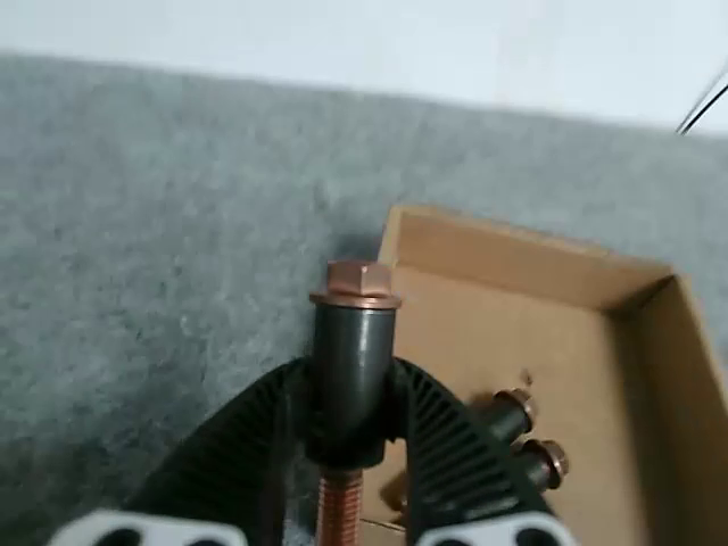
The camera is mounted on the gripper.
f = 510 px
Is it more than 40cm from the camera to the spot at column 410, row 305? no
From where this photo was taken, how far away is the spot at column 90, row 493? The depth is 17.8cm.
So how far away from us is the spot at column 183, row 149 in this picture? It's about 31.9cm away.
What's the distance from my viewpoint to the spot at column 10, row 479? 17.6cm.
